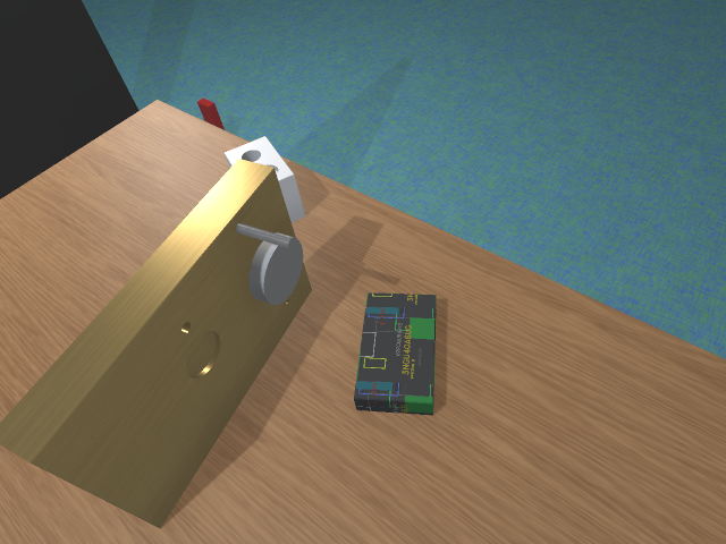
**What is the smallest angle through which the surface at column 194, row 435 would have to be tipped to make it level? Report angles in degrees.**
90

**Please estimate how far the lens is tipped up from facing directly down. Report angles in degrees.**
39

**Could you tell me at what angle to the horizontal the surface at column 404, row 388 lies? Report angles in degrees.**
0

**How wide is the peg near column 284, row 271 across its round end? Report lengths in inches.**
2.0

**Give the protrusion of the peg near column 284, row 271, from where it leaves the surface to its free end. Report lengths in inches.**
0.5

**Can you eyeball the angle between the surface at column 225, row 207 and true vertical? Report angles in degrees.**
90

